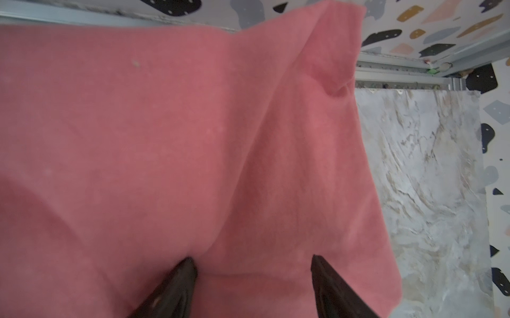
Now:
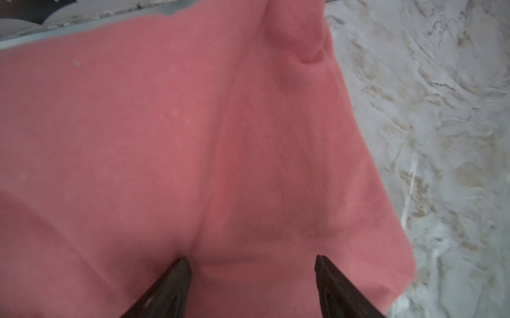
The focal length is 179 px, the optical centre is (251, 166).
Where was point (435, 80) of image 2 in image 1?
[400, 188]
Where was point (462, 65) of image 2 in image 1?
[425, 180]
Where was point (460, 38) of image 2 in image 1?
[427, 155]
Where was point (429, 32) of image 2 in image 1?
[403, 142]
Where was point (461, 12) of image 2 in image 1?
[432, 132]
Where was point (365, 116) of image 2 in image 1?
hidden
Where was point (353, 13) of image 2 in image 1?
hidden
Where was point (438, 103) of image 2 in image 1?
[398, 211]
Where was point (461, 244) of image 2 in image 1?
out of view
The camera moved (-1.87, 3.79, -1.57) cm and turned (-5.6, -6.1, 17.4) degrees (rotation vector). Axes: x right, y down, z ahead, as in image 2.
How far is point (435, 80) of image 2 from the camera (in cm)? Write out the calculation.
Match in image 1: (400, 188)
Lens distortion: small, but non-square pixels can throw off triangulation
Depth by eye ~ 19.1 cm
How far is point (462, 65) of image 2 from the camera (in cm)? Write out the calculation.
Match in image 1: (425, 180)
Lens distortion: small, but non-square pixels can throw off triangulation
Depth by eye ~ 20.8 cm
